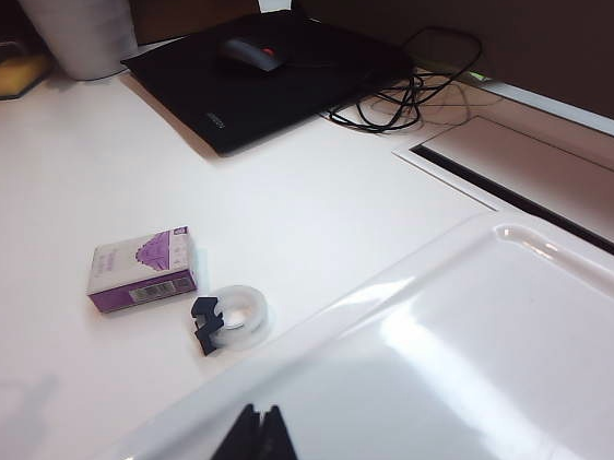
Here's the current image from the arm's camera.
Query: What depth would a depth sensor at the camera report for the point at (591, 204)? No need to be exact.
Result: 37 centimeters
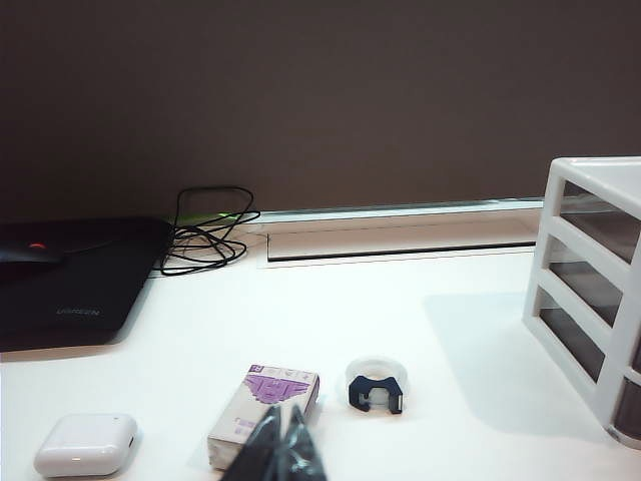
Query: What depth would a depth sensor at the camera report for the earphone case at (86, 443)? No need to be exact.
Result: 28 centimeters
